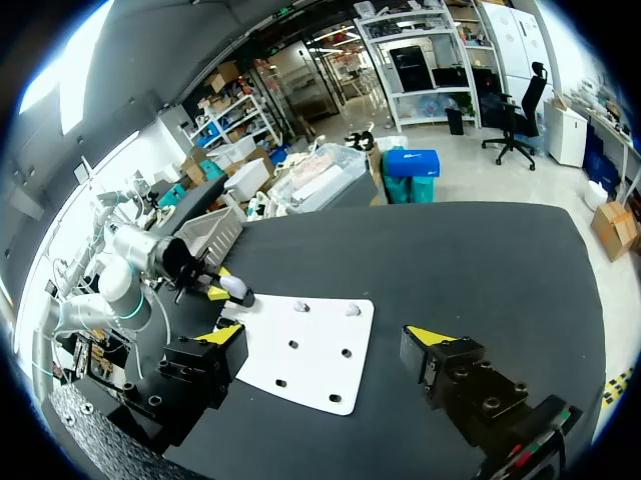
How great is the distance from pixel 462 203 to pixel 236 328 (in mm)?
405

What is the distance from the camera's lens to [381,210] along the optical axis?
0.41 metres

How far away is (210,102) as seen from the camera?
2772mm

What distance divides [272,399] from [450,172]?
2.04 metres

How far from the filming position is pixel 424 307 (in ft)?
0.82

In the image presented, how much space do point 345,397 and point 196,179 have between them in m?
3.77

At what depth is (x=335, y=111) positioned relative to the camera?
14.336ft

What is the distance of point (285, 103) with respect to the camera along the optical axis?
297.2 cm

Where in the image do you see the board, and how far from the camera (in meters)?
(305,350), 0.267 meters

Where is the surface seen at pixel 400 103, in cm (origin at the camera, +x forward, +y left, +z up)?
(230.7, -105.7, 208.4)

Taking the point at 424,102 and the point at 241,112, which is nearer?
the point at 424,102

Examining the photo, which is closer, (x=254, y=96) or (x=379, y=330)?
(x=379, y=330)

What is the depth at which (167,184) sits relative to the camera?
11.369 feet

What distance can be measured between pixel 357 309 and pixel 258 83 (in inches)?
141.17

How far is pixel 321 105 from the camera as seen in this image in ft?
14.21

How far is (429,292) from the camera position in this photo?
0.850ft

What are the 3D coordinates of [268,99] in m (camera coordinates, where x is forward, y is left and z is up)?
(2.603, 0.878, 2.380)

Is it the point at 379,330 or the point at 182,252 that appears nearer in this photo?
the point at 379,330
